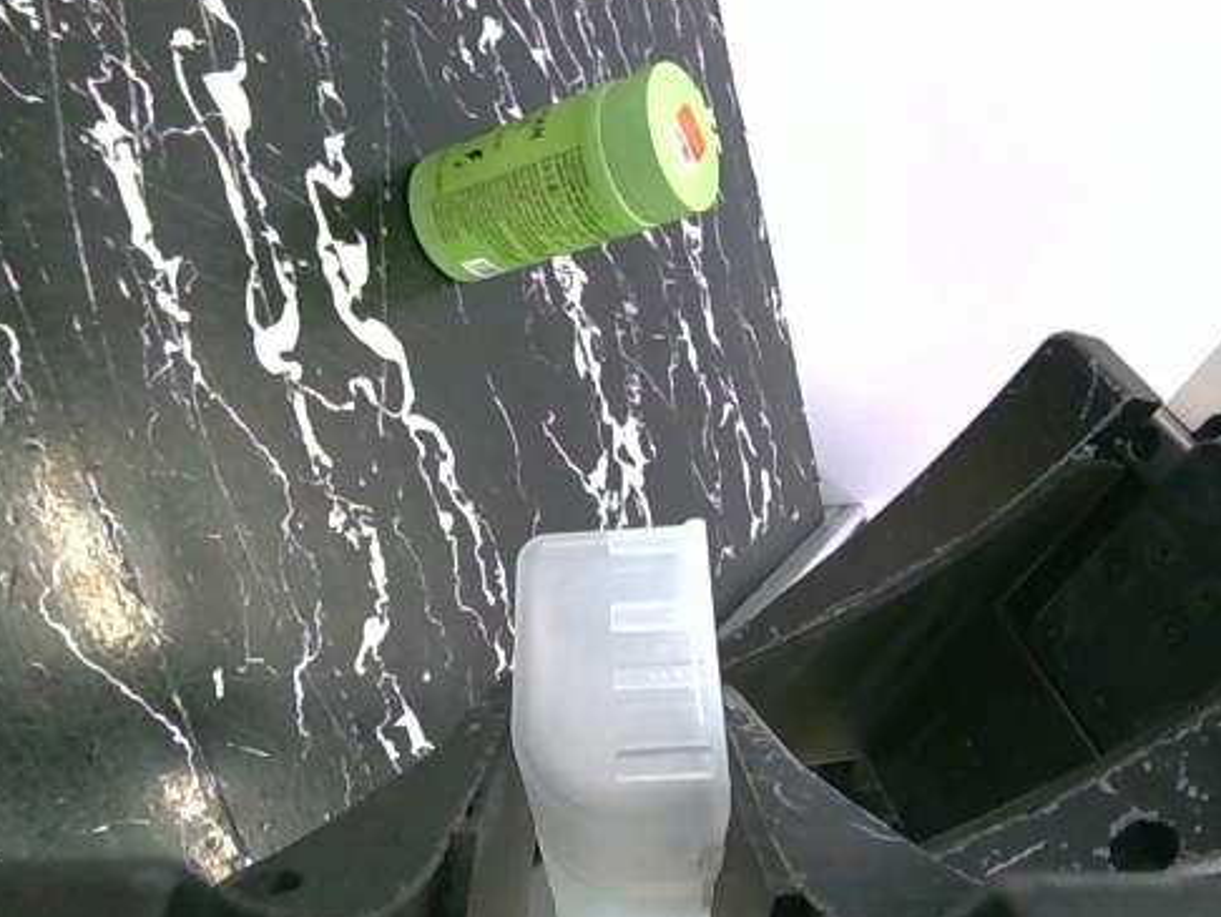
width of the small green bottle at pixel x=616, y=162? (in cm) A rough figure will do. My estimate is 5 cm.
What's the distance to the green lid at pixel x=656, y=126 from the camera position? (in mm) Close to 313 mm.
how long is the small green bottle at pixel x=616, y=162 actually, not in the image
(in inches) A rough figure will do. I make the small green bottle at pixel x=616, y=162 about 4 in.
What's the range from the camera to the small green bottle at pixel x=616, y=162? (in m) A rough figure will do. Roughly 0.32 m from the viewpoint.
